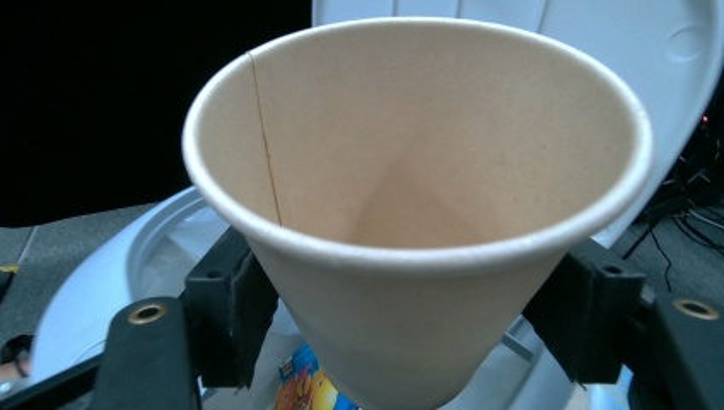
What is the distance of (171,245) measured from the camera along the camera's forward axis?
7.65 inches

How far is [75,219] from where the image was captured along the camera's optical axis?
1.525 metres

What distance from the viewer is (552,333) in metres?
0.081

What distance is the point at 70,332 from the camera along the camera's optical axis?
0.431 feet

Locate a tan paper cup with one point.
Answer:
(419, 205)

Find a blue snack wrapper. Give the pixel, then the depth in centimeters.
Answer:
(304, 388), 27.8 centimeters

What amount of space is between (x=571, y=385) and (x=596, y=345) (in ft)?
0.189

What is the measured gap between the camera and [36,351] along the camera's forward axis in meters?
0.129

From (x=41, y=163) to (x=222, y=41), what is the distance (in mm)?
720

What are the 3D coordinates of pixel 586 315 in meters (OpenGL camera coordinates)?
(0.043, -0.021, -0.070)

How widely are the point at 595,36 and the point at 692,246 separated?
1753 mm

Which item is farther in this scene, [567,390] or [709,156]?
[709,156]

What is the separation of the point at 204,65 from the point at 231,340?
51.28 inches

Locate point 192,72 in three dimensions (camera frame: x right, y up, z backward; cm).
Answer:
(-54.3, 42.4, -118.6)

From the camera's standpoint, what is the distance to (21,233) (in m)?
1.464

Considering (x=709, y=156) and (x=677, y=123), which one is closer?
(x=677, y=123)

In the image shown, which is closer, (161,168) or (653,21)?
(653,21)

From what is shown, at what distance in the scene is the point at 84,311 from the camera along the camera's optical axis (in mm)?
137

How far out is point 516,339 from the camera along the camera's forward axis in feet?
0.460
